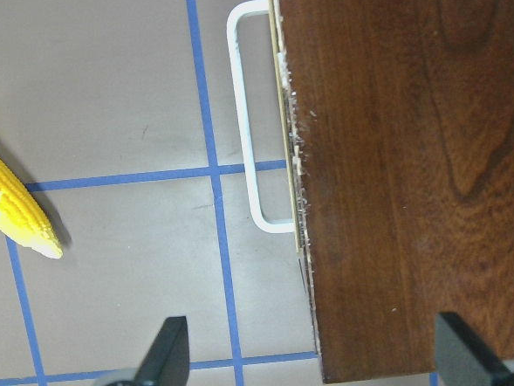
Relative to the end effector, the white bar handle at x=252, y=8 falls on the left.
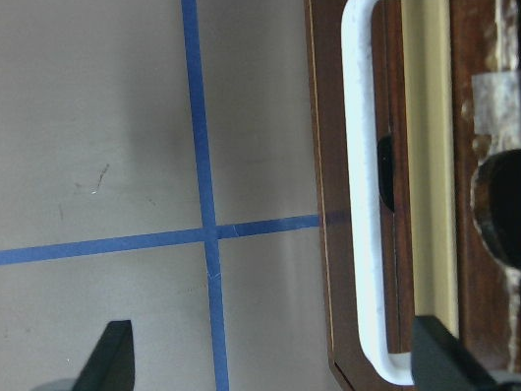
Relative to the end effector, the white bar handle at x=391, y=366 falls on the right.
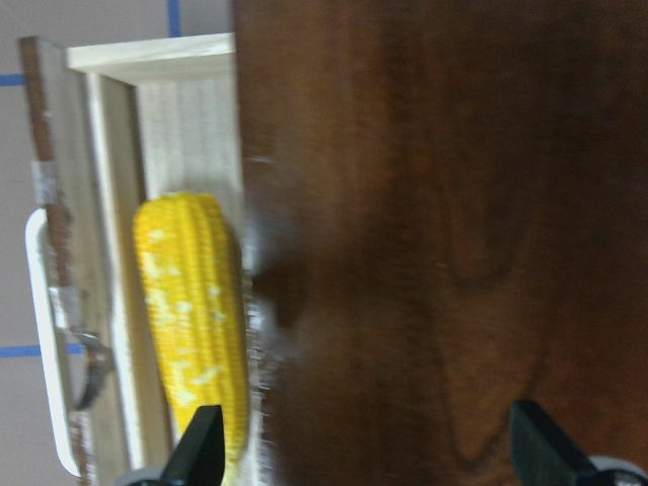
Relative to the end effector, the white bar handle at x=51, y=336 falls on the left.
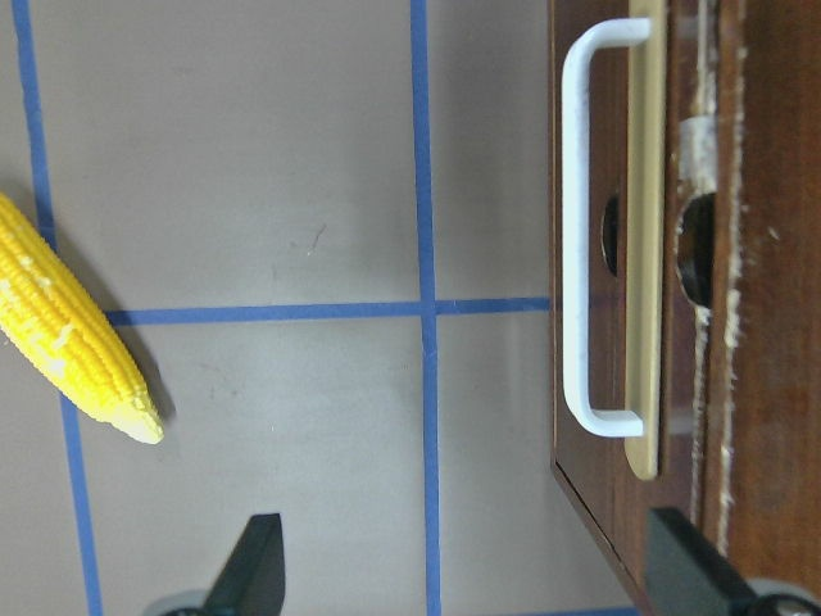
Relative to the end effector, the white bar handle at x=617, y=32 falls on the right.
